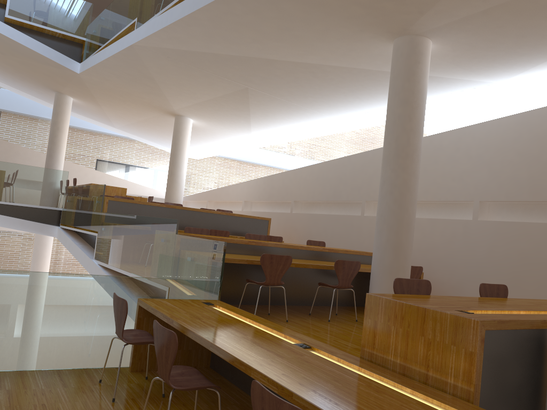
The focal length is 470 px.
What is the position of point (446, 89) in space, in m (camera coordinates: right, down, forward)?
(2.52, -1.67, 6.87)

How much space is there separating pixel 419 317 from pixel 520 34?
382 centimetres

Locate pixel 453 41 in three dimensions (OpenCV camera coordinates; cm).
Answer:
(201, -183, 528)

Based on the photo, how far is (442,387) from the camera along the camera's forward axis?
2327 millimetres

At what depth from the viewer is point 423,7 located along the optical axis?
459 centimetres

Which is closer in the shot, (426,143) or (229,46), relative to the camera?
(229,46)

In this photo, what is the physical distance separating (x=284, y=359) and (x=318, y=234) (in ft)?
22.0

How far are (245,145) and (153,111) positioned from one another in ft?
8.25

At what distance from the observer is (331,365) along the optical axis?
8.39 feet

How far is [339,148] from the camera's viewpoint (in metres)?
9.21

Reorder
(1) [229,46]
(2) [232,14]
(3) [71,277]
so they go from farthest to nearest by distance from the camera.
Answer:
(1) [229,46] > (2) [232,14] > (3) [71,277]

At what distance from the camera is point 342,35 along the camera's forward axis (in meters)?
5.57

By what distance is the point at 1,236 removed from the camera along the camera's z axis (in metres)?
13.2

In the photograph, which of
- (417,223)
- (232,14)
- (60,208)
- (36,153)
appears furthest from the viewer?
(36,153)

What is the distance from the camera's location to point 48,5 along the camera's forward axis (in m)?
9.53

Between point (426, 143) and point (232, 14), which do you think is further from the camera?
point (426, 143)

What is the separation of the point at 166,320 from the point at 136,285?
32.2 inches

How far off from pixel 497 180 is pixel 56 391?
5.53 m

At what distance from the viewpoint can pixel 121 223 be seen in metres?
6.79

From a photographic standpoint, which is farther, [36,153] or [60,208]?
[36,153]

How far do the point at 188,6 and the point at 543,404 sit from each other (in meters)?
5.30

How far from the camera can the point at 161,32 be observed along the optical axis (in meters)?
6.50

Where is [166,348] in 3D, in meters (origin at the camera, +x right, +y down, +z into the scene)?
(-0.58, 0.78, 2.58)
